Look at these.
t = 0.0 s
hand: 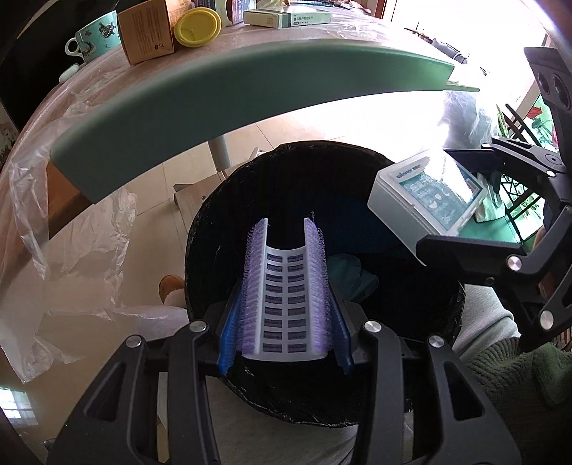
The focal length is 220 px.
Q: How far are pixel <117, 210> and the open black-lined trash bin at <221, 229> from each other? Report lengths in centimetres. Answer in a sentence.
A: The straight-line distance between pixel <117, 210> and the open black-lined trash bin at <221, 229> is 38.5 cm.
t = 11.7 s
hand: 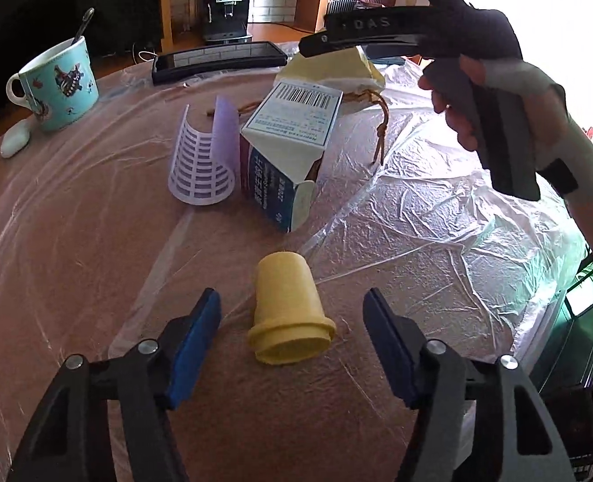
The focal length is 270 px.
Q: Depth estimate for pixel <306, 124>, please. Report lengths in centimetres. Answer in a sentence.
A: From the lens, pixel <306, 124> is about 13.7 cm away.
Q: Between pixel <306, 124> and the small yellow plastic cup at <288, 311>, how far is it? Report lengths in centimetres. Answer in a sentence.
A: Measured point to point, the small yellow plastic cup at <288, 311> and pixel <306, 124> are 9.9 cm apart.
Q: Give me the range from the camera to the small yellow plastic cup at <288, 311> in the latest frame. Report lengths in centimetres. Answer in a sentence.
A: The small yellow plastic cup at <288, 311> in the latest frame sits 9.6 cm from the camera.
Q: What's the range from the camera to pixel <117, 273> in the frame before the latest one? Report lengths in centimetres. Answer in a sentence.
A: Along the camera's viewing axis, pixel <117, 273> in the frame before the latest one is 36.1 cm out.
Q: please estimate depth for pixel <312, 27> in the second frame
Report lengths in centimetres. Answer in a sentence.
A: Measured from the camera, pixel <312, 27> in the second frame is 123.1 cm away.
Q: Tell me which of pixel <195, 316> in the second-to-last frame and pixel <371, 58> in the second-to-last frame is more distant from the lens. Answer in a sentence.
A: Between pixel <371, 58> in the second-to-last frame and pixel <195, 316> in the second-to-last frame, the one that lies farther from the camera is pixel <195, 316> in the second-to-last frame.
